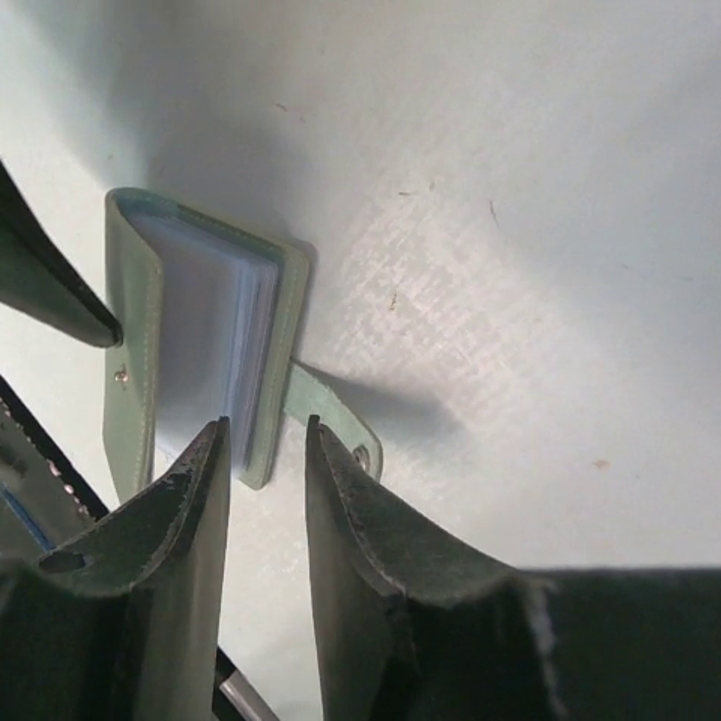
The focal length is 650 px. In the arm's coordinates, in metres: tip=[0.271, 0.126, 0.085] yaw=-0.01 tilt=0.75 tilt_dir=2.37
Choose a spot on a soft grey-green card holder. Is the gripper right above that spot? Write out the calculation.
Soft grey-green card holder: at (137, 271)
Where the gripper would land: (398, 338)
Offset right in the image ≈ -0.079 m
Offset up in the image ≈ 0.018 m
Image right, in the arm's axes = (cos(yaw), sin(yaw)) = (cos(-0.01), sin(-0.01)) = (1.000, -0.010)
Image up, in the arm's axes = (-sin(yaw), cos(yaw)) = (0.010, 1.000)
Move = offset right * image right + offset up * image up = -0.079 * (1.000, -0.010) + 0.018 * (0.010, 1.000) = (-0.079, 0.019) m
Target = tip + move = (0.271, 0.126) + (-0.079, 0.019) = (0.192, 0.145) m
Length of the move = sqrt((-0.079)^2 + 0.019^2) = 0.081 m
Lined up (within 0.02 m)? 0.081 >= 0.02, so no
